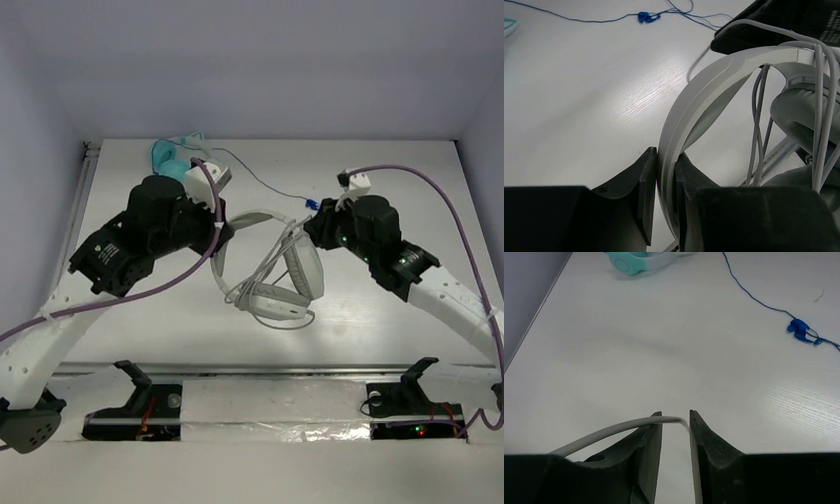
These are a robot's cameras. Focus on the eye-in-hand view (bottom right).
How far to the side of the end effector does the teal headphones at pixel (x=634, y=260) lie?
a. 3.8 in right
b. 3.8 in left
b
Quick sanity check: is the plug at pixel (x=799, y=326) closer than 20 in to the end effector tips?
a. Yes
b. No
a
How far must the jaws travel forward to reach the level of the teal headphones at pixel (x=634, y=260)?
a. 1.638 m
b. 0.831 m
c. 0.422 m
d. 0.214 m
c
